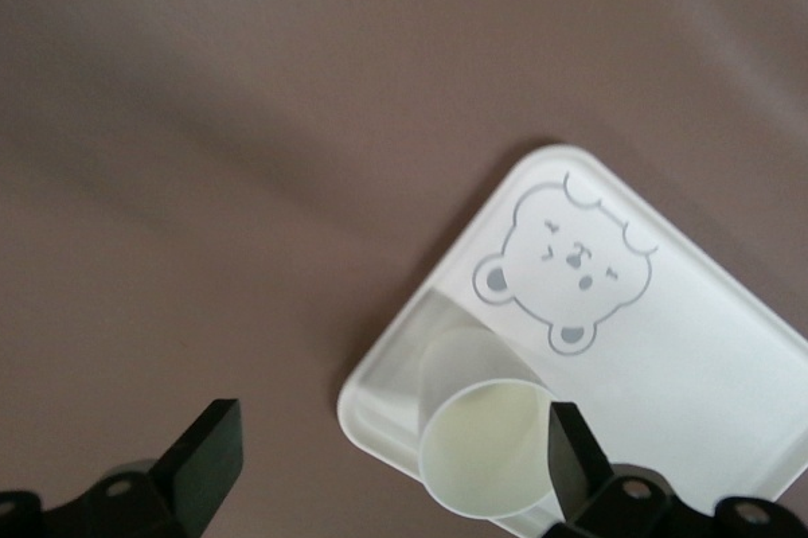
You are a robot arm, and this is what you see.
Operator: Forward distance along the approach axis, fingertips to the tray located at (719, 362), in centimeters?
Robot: 17.8
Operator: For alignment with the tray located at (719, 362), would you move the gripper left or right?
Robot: right
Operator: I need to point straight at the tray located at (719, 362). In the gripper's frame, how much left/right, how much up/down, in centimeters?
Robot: right by 20.5, then down by 4.0
